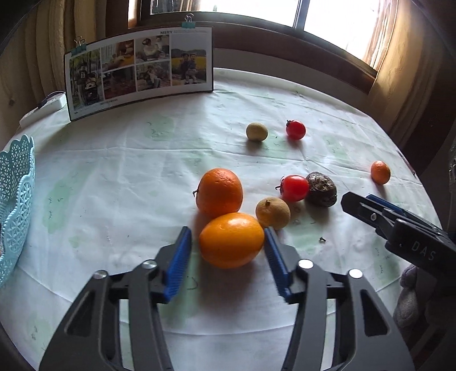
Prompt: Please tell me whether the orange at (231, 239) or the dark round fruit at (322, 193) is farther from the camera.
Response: dark round fruit

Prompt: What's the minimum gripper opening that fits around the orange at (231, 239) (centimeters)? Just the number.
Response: 4.1

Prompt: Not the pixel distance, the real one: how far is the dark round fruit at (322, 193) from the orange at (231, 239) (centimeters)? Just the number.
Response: 10.8

